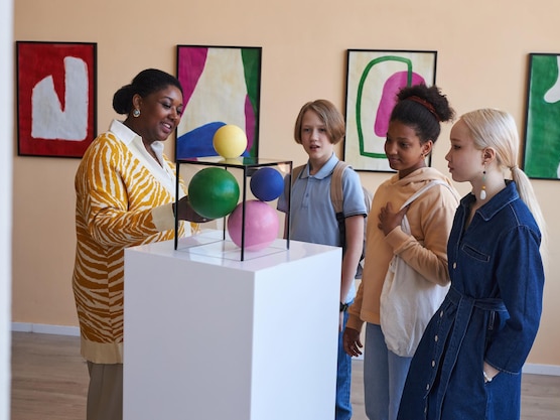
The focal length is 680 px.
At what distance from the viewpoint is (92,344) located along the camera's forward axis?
2.16 m

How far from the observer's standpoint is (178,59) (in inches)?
169

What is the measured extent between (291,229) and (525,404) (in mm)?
1957

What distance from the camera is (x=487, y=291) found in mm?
1852

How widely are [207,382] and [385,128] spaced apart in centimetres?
289

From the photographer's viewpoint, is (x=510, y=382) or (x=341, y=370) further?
(x=341, y=370)

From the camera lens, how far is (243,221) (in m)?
1.60

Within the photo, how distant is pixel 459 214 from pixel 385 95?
2.26m

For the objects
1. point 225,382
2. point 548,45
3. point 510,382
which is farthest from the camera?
point 548,45

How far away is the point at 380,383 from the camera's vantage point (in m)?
2.38

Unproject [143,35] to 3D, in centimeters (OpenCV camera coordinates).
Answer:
(-87, -111, 430)

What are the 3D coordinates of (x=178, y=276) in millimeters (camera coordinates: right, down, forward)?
(-234, 154, 1561)

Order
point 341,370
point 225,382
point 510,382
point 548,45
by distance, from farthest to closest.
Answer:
point 548,45 > point 341,370 > point 510,382 > point 225,382

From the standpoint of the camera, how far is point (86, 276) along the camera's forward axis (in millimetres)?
2134

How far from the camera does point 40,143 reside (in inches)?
176

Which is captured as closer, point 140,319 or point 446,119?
point 140,319

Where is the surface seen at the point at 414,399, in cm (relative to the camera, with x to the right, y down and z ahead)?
(40, 57, 204)

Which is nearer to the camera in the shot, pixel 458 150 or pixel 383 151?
pixel 458 150

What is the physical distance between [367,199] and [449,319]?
0.91m

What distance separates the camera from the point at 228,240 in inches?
67.5

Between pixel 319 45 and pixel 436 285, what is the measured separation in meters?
2.32

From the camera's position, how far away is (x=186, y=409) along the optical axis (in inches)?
61.9

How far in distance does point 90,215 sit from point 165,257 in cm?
52
